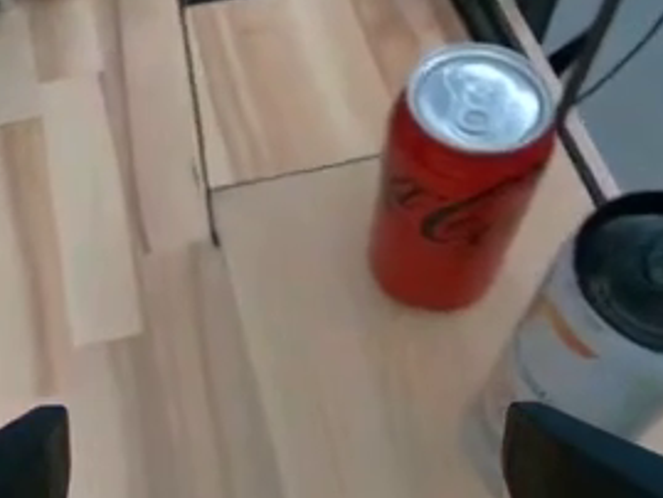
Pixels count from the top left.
How wide must the gripper open to fit around the red can? Give it in cm. Digits only.
=> 6.3
I need the length of the red can. Give it in cm. Digits only.
=> 12.7
